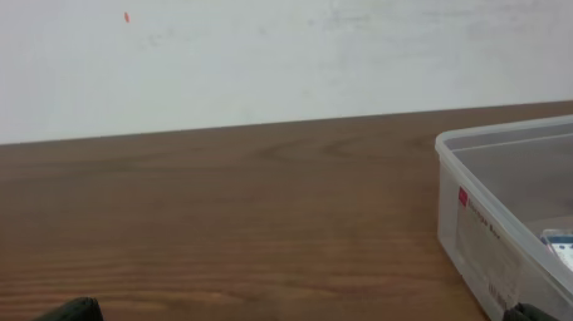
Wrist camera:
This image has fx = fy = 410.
Which one is less deep in the scene, the spot at pixel (357,268) or the spot at pixel (186,34)? Answer in JSON. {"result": "spot at pixel (357,268)"}
Give me the depth of the spot at pixel (323,112). Measure in metres. Answer in JSON. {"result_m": 0.595}
How far does the spot at pixel (357,268) sit from the spot at pixel (323,112) in metres? Answer in JSON. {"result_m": 0.304}
What distance separates the spot at pixel (442,33) from the camera in metres? Answer in JSON. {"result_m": 0.540}
Find the depth of the spot at pixel (279,151). Measure in metres. Answer in JSON. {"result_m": 0.536}
